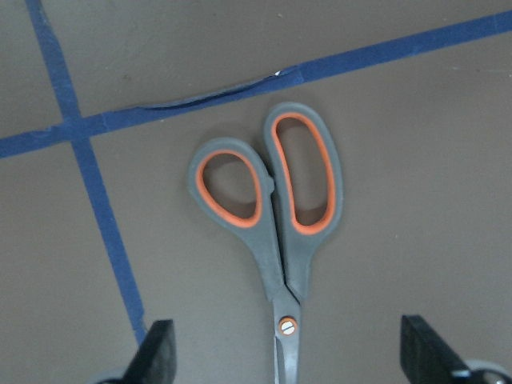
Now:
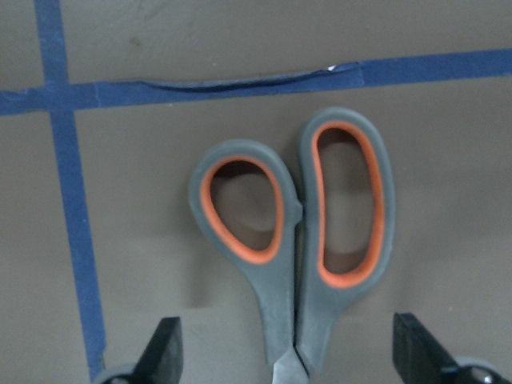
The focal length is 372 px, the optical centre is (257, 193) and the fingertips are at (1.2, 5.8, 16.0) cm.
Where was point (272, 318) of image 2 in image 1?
[265, 266]
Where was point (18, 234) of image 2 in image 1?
[62, 238]
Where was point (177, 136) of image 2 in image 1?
[171, 143]
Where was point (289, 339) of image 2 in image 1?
[280, 279]
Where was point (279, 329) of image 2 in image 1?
[272, 272]
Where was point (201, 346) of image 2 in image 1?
[216, 299]
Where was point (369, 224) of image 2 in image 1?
[325, 184]
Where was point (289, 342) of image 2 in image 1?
[281, 281]
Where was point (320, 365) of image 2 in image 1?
[306, 294]
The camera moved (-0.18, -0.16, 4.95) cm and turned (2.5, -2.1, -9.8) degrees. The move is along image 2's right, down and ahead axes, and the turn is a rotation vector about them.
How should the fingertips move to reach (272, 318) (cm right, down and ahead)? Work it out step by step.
Same point in image 1: (265, 266)
Lens distortion: small
Without the rotation = (265, 266) rotated by (-2.5, 2.1, 9.8) degrees = (265, 284)
Shift in y = 284 − 318 = -34 px
Pixels from centre = 284 − 193 = 91 px
Depth = (focal length × move down − pixels from centre × move ahead) ÷ shift = (372 × (-0.16) − 91 × 4.95) ÷ (-34) = (-59.52 − 450.45) ÷ (-34) = -509.97 ÷ (-34) = 15.0 cm
Right of the camera = (x − centre x) × depth ÷ focal length = (272 − 257) × 15.0 ÷ 372 = 0.6 cm
Down from the camera = (y − centre y) × depth ÷ focal length = (318 − 193) × 15.0 ÷ 372 = 5.0 cm
Offset = (right, down, depth) − fingertips = (0.6, 5.0, 15.0) − (1.2, 5.8, 16.0) = (-0.6, -0.8, -1.0) cm
Between the fingers? yes
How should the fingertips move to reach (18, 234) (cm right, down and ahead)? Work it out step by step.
Same point in image 1: (62, 238)
Lens distortion: small
Without the rotation = (62, 238) rotated by (-2.5, 2.1, 9.8) degrees = (72, 221)
Shift in x = 72 − 18 = 54 px
Pixels from centre = 72 − 257 = -185 px
Depth = (focal length × move right − pixels from centre × move ahead) ÷ shift = (372 × (-0.18) − (-185) × 4.95) ÷ 54 = (-66.96 − (-915.75)) ÷ 54 = 848.79 ÷ 54 = 15.7 cm
Right of the camera = (x − centre x) × depth ÷ focal length = (18 − 257) × 15.7 ÷ 372 = -10.1 cm
Down from the camera = (y − centre y) × depth ÷ focal length = (234 − 193) × 15.7 ÷ 372 = 1.7 cm
Offset = (right, down, depth) − fingertips = (-10.1, 1.7, 15.7) − (1.2, 5.8, 16.0) = (-11.3, -4.1, -0.3) cm
Between the fingers? no
